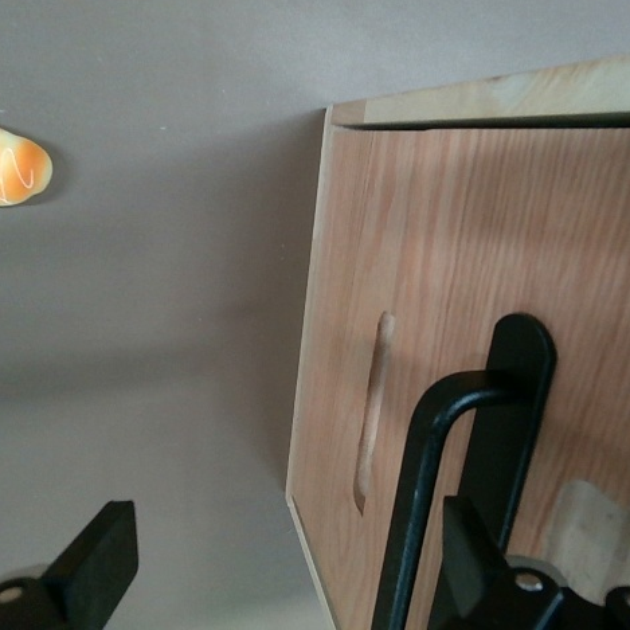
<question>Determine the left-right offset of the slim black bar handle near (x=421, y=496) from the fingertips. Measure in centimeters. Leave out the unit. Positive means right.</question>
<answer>+4.3</answer>
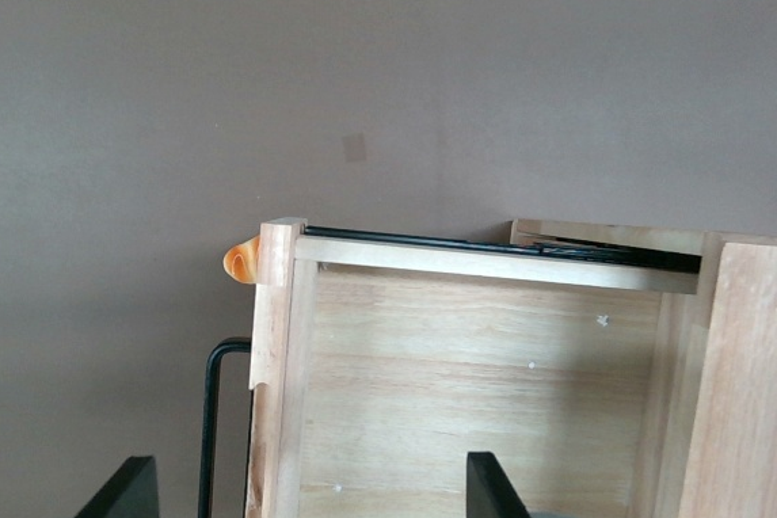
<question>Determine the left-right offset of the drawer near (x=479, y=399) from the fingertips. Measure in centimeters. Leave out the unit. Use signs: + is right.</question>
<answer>+11.3</answer>
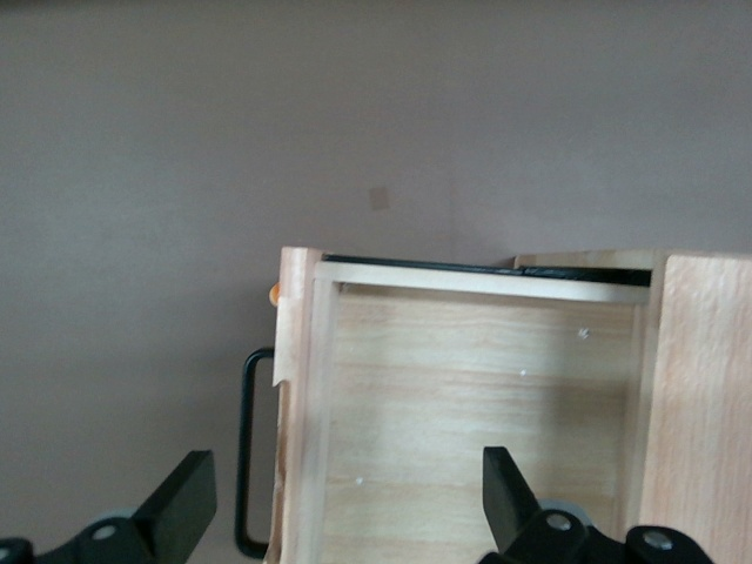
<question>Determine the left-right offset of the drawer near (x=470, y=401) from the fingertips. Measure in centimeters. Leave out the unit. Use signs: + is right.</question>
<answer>+9.4</answer>
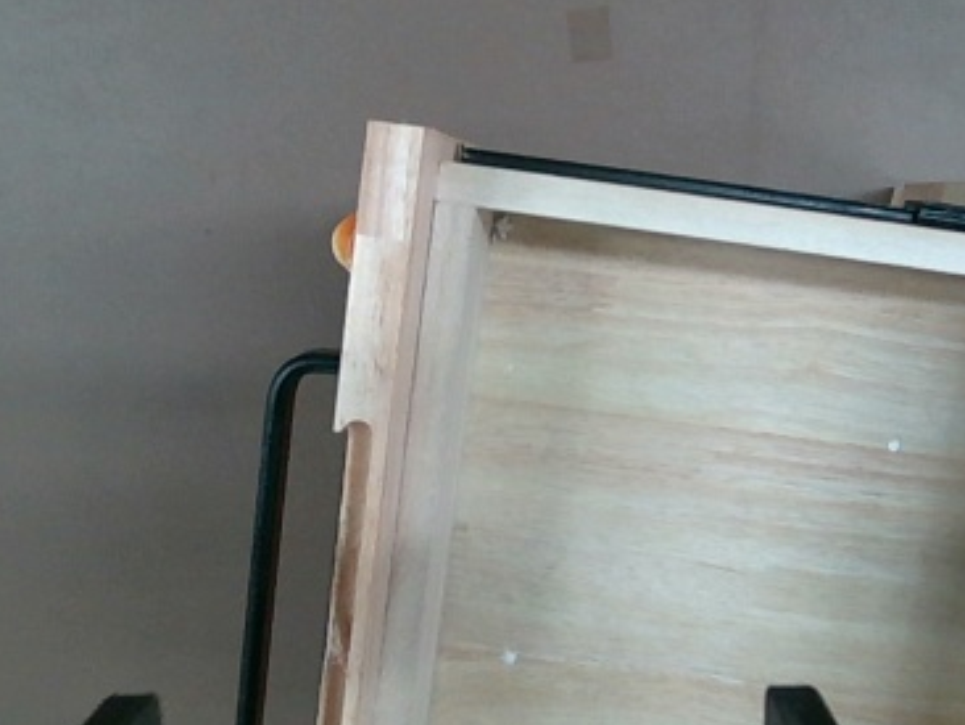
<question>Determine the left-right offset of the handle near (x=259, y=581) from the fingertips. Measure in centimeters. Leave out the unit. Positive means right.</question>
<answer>-8.4</answer>
